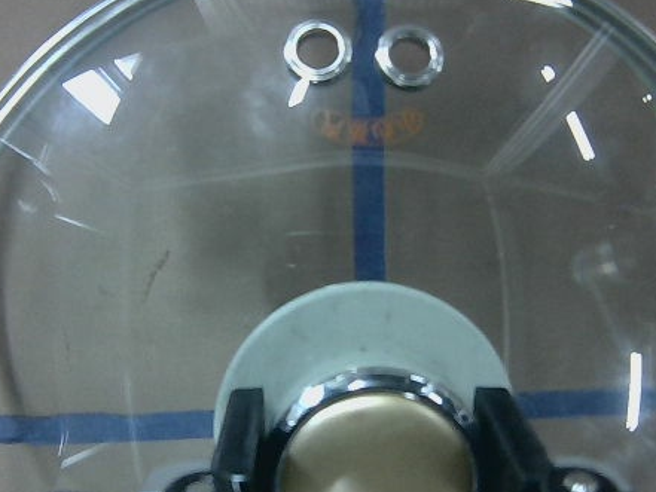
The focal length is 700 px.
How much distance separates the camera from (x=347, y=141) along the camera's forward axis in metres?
0.220

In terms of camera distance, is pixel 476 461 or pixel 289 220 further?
pixel 289 220

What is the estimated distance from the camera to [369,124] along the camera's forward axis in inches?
8.64

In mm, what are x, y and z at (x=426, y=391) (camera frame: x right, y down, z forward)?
(19, 28, 133)

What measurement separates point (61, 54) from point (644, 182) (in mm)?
171

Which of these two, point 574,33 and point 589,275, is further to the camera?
point 589,275

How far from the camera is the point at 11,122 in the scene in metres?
0.206

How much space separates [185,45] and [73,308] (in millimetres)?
91

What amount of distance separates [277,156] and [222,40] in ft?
0.127

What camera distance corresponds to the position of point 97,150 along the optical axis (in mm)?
216

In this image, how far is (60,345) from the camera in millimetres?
226

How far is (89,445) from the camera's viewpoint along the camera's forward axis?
0.233 m

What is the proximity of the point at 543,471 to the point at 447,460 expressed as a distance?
0.021 m

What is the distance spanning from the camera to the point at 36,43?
21.1 centimetres

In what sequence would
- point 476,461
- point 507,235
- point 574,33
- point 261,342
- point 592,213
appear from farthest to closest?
point 507,235 > point 592,213 > point 574,33 > point 261,342 > point 476,461

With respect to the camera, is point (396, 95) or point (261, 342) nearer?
point (261, 342)

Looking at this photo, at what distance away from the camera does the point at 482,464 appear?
0.476ft

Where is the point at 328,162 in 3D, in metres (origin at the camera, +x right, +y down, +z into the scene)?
(0.000, -0.026, 0.221)

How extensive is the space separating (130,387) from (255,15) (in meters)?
0.125

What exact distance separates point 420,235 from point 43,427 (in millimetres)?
141

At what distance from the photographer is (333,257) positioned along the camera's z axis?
22.7cm

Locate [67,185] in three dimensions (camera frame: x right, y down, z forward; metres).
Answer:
(-0.081, -0.019, 0.218)

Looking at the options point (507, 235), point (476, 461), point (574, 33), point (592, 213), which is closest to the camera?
point (476, 461)
